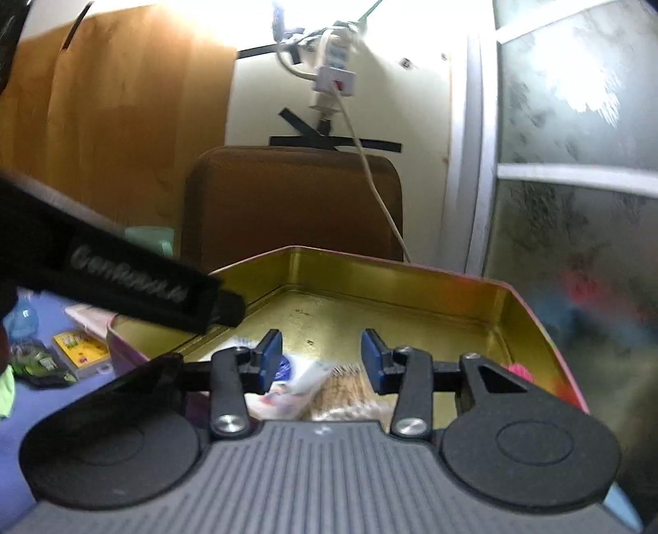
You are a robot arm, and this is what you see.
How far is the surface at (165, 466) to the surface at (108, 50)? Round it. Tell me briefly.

66 centimetres

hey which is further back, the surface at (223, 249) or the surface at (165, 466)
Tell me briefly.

I'd go with the surface at (223, 249).

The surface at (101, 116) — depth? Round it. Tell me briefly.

40 centimetres.

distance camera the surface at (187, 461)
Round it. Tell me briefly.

Somewhere near 4 centimetres.

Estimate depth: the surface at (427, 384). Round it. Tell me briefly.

That's 7 centimetres.

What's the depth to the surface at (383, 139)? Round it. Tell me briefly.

It's about 49 centimetres away.

